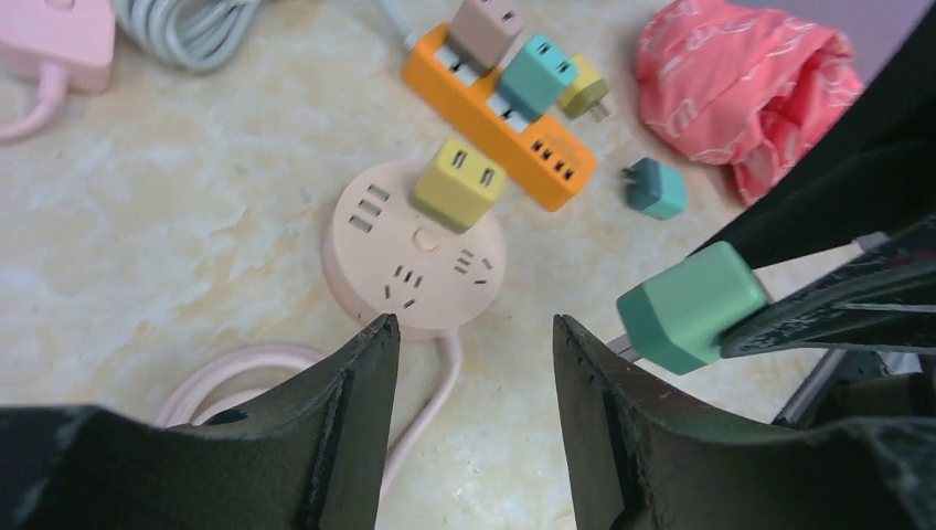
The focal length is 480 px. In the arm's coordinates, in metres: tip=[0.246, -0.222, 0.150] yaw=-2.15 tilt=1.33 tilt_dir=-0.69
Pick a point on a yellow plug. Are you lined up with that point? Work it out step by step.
Yellow plug: at (459, 184)
Going straight down, the gripper lands at: (371, 397)
Gap right in the image ≈ 0.019 m
Gap up in the image ≈ 0.100 m
Image right, in the arm's axes = (cos(yaw), sin(yaw)) = (cos(-2.15), sin(-2.15)) = (-0.547, -0.837)
Image up, in the arm's axes = (-sin(yaw), cos(yaw)) = (0.837, -0.547)
Move = gap right · image right + gap up · image up = 0.019 · (-0.547, -0.837) + 0.100 · (0.837, -0.547) = (0.073, -0.071) m
Goal = tip + move = (0.246, -0.222) + (0.073, -0.071) = (0.319, -0.293) m
Distance to move = √(0.073² + (-0.071)²) = 0.102 m
Lined up (within 0.02 m)? 0.102 ≥ 0.02, so no
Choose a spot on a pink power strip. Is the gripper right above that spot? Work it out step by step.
Pink power strip: at (56, 32)
Going straight down, the gripper lands at: (371, 397)
Gap right in the image ≈ -0.178 m
Gap up in the image ≈ 0.152 m
Image right, in the arm's axes = (cos(yaw), sin(yaw)) = (cos(-2.15), sin(-2.15)) = (-0.547, -0.837)
Image up, in the arm's axes = (-sin(yaw), cos(yaw)) = (0.837, -0.547)
Move = gap right · image right + gap up · image up = -0.178 · (-0.547, -0.837) + 0.152 · (0.837, -0.547) = (0.225, 0.066) m
Goal = tip + move = (0.246, -0.222) + (0.225, 0.066) = (0.471, -0.156) m
Distance to move = √(0.225² + 0.066²) = 0.234 m
Lined up (within 0.02 m)? 0.234 ≥ 0.02, so no
